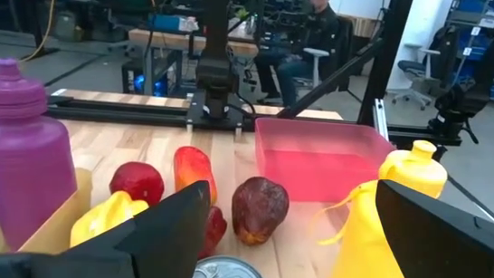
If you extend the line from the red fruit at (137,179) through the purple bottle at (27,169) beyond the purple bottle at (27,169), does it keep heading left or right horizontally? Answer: left
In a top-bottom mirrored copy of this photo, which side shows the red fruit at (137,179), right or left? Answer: left
